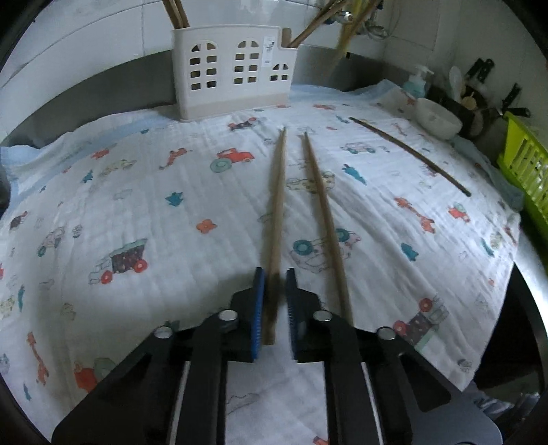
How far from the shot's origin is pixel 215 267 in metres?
0.13

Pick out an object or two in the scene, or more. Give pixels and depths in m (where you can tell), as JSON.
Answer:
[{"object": "white bowl", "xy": [438, 118], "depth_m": 0.304}, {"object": "light wooden chopstick", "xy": [278, 205], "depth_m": 0.165}, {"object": "dark chopstick", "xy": [416, 154], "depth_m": 0.259}, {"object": "white utensil holder", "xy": [233, 68], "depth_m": 0.232}, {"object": "soap bottle", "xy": [418, 80], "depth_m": 0.363}, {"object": "green basket", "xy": [527, 164]}]

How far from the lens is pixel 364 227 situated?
0.16m

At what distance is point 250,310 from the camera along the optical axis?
0.284 ft

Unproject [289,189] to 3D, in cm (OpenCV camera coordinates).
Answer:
(1.2, -2.8, 18.1)

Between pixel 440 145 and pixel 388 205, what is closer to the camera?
pixel 388 205

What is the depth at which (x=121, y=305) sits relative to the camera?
0.333ft

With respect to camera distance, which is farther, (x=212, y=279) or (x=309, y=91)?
(x=309, y=91)

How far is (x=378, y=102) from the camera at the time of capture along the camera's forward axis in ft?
1.38

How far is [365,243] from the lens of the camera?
0.15 metres

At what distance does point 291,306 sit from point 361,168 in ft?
0.59

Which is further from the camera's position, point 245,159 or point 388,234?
point 245,159

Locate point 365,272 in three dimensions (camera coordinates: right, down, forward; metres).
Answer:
(0.062, 0.035, 0.134)

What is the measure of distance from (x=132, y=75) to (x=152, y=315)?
1.156 feet

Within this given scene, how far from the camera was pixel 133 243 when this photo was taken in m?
0.13

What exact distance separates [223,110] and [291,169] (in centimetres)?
16.7

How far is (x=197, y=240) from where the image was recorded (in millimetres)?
140

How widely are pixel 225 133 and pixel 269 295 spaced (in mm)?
202
